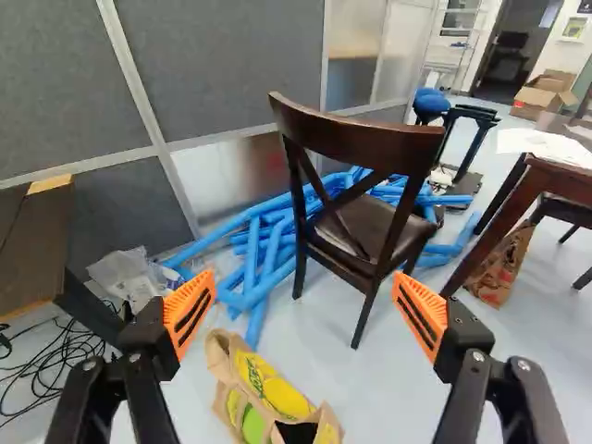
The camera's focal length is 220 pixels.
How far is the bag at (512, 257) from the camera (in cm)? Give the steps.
True size ≈ 41.3 cm
Endpoints: (479, 298), (532, 235)
Size in the image = √((532 - 479)² + (298 - 235)²) = 82 px
Depth = focal length · true size / size in the image = 220 · 41.3 / 82 = 110.8 cm
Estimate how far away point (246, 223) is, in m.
1.347
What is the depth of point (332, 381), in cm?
85.9
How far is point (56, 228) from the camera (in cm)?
54.2
